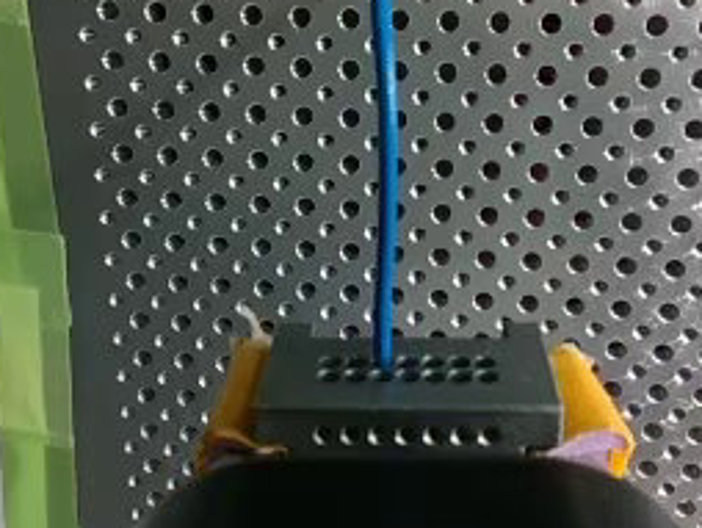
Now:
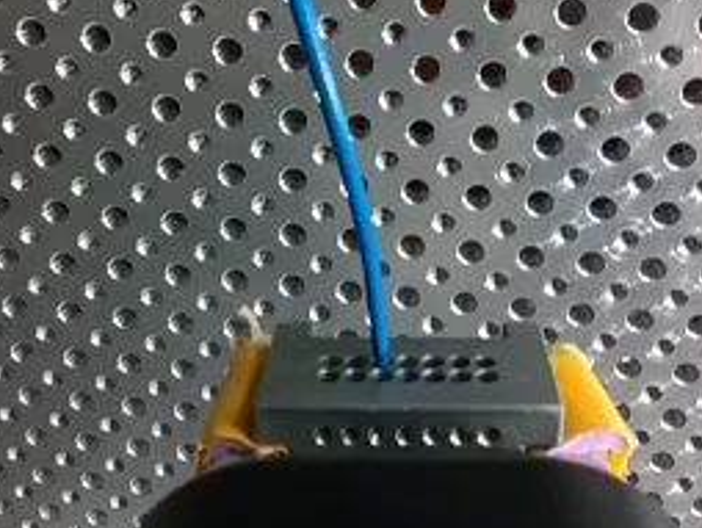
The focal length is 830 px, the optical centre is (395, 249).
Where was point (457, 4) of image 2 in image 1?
[548, 263]
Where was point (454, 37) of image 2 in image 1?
[547, 283]
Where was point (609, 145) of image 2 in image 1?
[658, 348]
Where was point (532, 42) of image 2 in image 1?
[599, 283]
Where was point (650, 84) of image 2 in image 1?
[684, 310]
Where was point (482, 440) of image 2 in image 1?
moved
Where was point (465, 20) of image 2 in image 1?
[554, 273]
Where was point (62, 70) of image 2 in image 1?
[280, 310]
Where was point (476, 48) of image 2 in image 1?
[562, 289]
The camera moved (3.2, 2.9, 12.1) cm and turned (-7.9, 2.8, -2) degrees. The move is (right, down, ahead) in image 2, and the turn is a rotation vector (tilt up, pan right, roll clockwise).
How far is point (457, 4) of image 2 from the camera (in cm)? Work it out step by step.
Match in image 1: (548, 263)
Lens distortion: small
Without the rotation = (548, 263) rotated by (7.9, -2.8, 2) degrees = (509, 153)
Disparity in y = 153 − 4 = 149 px
Pixels from centre = 153 − 249 = -96 px
Depth = (focal length × move down − pixels from centre × move ahead) ÷ disparity = (830 × 2.9 − (-96) × 12.1) ÷ 149 = (2407 − (-1161.6)) ÷ 149 = 3568.6 ÷ 149 = 24.0 cm
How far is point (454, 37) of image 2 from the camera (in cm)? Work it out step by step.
Match in image 1: (547, 283)
Lens distortion: small
Without the rotation = (547, 283) rotated by (7.9, -2.8, 2) degrees = (507, 173)
Disparity in y = 173 − 37 = 136 px
Pixels from centre = 173 − 249 = -76 px
Depth = (focal length × move down − pixels from centre × move ahead) ÷ disparity = (830 × 2.9 − (-76) × 12.1) ÷ 136 = (2407 − (-919.6)) ÷ 136 = 3326.6 ÷ 136 = 24.5 cm
